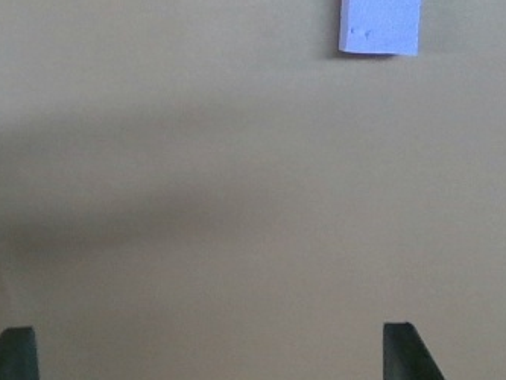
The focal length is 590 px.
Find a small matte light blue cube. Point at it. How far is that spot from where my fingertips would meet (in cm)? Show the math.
Where the fingertips would meet: pixel (212, 332), depth ≈ 16.4 cm
Small matte light blue cube: pixel (380, 9), depth ≈ 49.4 cm
Ahead = object depth - fingertip depth = 49.4 - 16.4 = 33.0 cm
Right of the fingertips ≈ 11.9 cm
Down from the fingertips ≈ -15.1 cm
Distance = sqrt(ahead^2 + right^2 + down^2) = sqrt(33.0^2 + 11.9^2 + (-15.1)^2) = 38.2 cm
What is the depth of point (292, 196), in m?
0.579
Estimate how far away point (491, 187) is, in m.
0.571
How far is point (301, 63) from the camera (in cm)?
56.2
